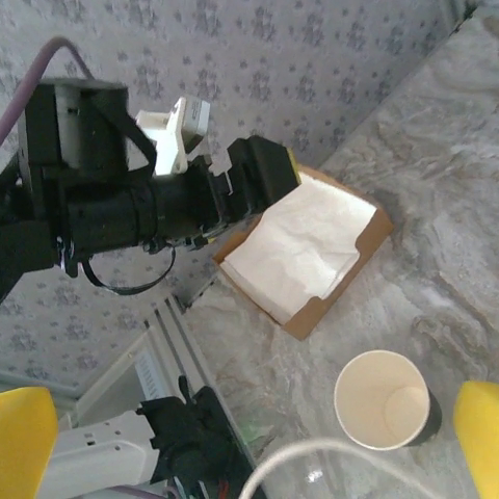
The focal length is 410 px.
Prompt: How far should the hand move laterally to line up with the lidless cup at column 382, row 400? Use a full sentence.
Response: The arm's lateral step to align the jaws with the lidless cup at column 382, row 400 is 148 mm right.

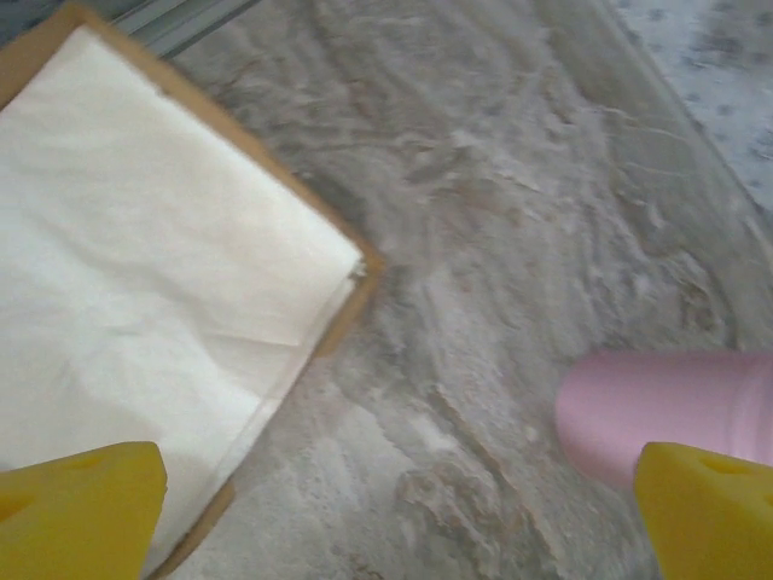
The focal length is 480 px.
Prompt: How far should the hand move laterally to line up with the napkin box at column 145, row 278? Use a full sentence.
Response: The arm's lateral step to align the jaws with the napkin box at column 145, row 278 is 137 mm left.

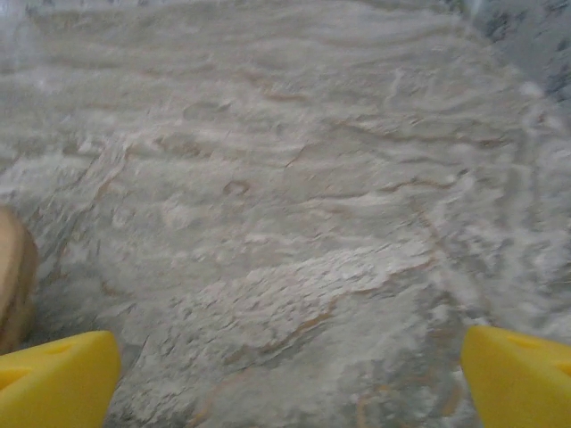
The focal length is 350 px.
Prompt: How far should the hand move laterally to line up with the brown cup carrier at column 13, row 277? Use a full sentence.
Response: The arm's lateral step to align the jaws with the brown cup carrier at column 13, row 277 is 84 mm left.

